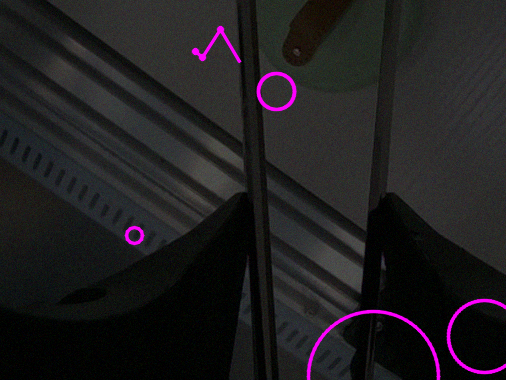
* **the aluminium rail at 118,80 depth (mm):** 350
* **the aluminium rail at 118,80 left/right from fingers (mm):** left by 148
